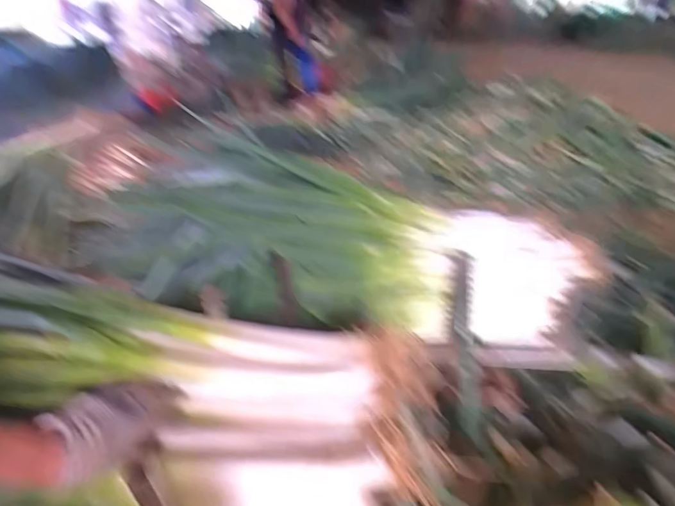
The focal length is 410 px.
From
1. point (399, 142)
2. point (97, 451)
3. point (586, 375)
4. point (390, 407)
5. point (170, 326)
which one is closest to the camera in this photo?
point (97, 451)

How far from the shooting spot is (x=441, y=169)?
1.864 meters

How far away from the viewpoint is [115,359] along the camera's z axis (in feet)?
1.695

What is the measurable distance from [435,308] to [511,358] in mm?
172

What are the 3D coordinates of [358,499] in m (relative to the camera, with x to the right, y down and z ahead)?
(0.024, 0.275, 0.455)

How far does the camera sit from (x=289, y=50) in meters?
1.952

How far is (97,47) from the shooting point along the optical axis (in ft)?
6.828

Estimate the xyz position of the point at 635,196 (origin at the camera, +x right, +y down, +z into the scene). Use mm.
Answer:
(1042, -199, 1425)

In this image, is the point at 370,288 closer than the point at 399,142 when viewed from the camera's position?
Yes

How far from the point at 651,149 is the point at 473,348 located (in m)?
1.223

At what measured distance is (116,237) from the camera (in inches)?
30.52

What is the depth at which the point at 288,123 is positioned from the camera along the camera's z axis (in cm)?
231.1

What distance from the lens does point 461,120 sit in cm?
174.2

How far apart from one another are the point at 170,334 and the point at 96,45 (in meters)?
2.144

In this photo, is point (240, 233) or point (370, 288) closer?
point (240, 233)

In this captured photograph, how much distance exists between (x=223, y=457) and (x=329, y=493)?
0.415 ft

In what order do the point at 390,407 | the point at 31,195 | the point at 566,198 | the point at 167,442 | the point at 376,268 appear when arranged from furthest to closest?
the point at 566,198 → the point at 31,195 → the point at 376,268 → the point at 390,407 → the point at 167,442

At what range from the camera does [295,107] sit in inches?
86.14

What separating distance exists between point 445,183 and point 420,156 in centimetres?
26.2

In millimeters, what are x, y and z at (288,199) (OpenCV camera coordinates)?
(-85, -94, 715)

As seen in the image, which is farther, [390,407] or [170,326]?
[170,326]

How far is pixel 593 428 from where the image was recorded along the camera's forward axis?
73.1 centimetres

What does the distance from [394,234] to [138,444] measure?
1.622 ft
